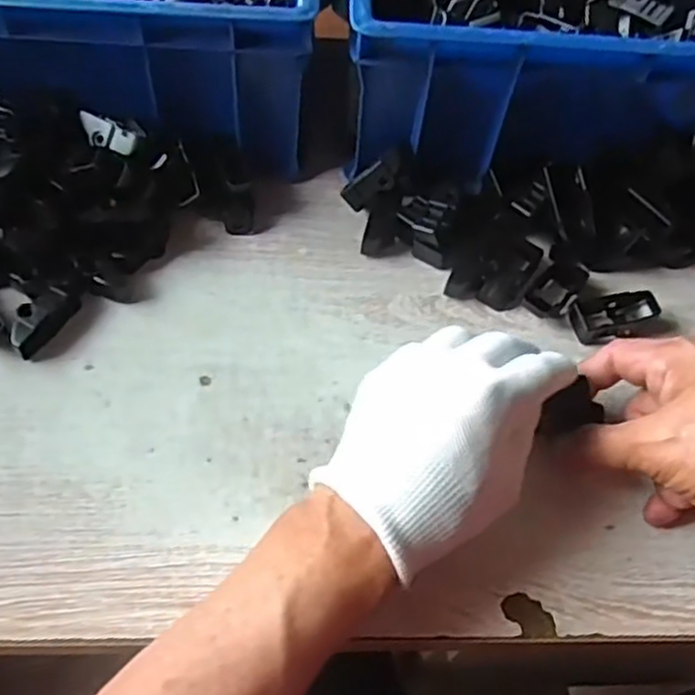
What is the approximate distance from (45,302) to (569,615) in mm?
326

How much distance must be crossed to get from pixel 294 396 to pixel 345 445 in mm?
66

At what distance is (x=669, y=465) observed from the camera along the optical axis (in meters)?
0.332

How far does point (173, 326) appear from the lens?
0.426 m

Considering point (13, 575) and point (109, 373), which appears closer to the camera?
point (13, 575)

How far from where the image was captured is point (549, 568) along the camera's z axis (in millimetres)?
367

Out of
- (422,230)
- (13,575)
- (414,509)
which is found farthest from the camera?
(422,230)

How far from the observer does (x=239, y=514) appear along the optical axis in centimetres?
37.0

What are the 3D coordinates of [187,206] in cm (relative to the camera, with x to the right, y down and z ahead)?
(-10.2, -9.0, 46.1)

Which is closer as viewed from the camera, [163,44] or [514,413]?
[514,413]

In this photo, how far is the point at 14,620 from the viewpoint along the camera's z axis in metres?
0.334

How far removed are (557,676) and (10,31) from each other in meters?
1.034

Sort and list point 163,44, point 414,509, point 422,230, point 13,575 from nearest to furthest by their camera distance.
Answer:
point 414,509 → point 13,575 → point 163,44 → point 422,230

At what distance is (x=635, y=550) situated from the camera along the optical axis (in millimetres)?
376

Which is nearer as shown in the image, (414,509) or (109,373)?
(414,509)

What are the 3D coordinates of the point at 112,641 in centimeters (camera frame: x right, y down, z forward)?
(-10.9, 13.6, 33.4)

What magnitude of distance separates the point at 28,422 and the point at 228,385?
0.352 ft

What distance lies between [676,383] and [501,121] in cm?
18.9

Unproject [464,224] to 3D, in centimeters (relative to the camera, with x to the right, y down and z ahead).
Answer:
(7.5, -7.9, 46.1)

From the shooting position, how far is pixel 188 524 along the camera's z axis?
363 mm

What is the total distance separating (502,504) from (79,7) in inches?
13.28

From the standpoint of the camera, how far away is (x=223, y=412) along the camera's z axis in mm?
401

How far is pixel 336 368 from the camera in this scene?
16.61 inches
